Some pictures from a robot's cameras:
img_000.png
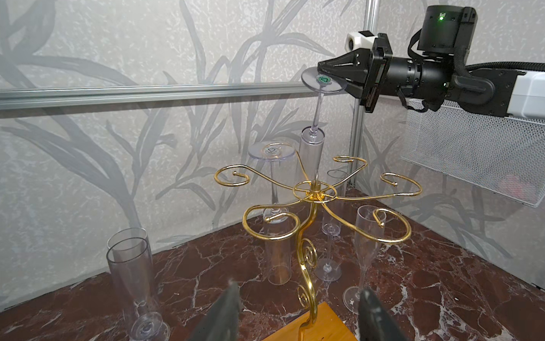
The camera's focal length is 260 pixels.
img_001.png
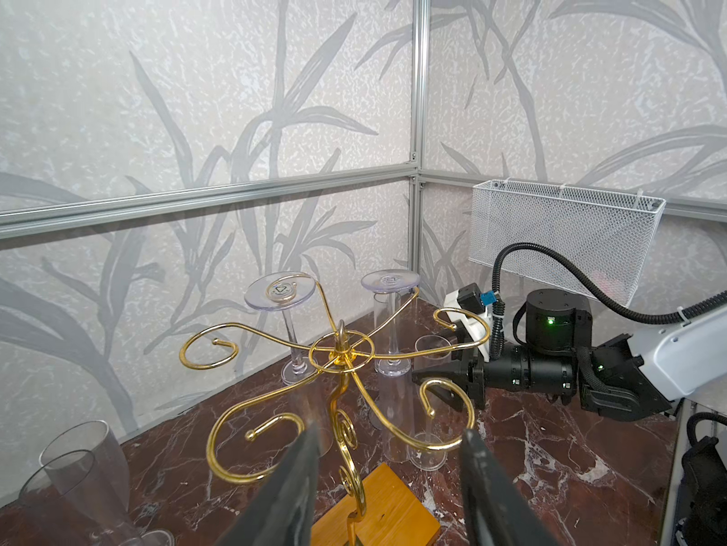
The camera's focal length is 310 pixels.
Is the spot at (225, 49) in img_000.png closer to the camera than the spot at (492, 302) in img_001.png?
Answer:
nope
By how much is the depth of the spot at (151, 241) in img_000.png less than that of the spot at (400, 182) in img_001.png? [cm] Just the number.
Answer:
18.6
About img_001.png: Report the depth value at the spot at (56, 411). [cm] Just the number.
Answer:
56.1
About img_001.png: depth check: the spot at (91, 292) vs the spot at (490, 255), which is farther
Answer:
spot at (490, 255)
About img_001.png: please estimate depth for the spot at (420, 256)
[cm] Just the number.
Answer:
105.0
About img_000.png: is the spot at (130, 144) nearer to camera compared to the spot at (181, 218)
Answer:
yep
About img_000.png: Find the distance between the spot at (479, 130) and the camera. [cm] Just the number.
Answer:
62.6
